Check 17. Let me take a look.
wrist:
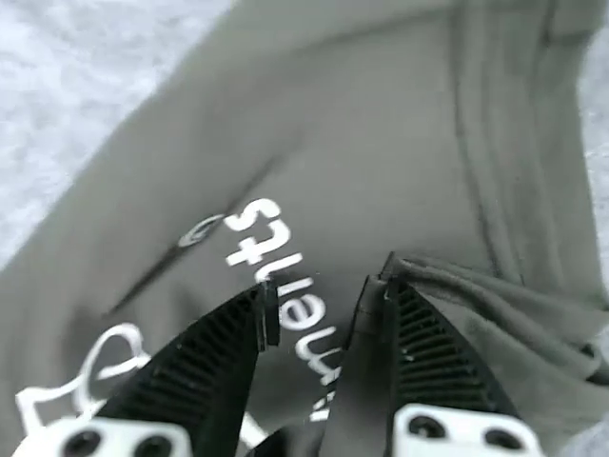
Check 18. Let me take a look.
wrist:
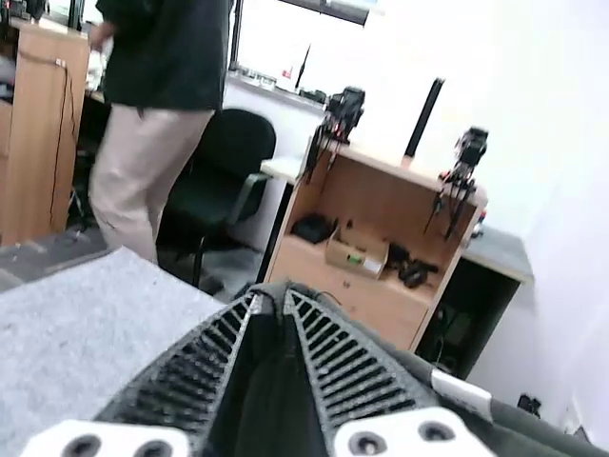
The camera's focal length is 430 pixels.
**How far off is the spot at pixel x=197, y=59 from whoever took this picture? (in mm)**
1248 mm

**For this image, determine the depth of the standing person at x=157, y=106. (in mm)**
1256 mm

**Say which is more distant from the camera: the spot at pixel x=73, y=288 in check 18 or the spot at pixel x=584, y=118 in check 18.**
the spot at pixel x=584, y=118 in check 18

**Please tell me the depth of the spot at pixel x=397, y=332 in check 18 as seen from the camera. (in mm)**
1377 mm

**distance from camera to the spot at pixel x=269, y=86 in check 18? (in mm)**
2100 mm

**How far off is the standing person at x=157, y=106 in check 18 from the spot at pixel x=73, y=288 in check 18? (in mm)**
690 mm

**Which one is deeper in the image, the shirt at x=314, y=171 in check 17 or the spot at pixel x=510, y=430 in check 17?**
the shirt at x=314, y=171 in check 17

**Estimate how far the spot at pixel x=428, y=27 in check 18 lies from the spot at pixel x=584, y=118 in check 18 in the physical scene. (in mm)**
673 mm

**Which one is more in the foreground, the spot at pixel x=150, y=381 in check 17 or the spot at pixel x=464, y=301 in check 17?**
the spot at pixel x=150, y=381 in check 17

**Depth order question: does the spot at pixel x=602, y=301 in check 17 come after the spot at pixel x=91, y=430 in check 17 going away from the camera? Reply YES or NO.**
YES

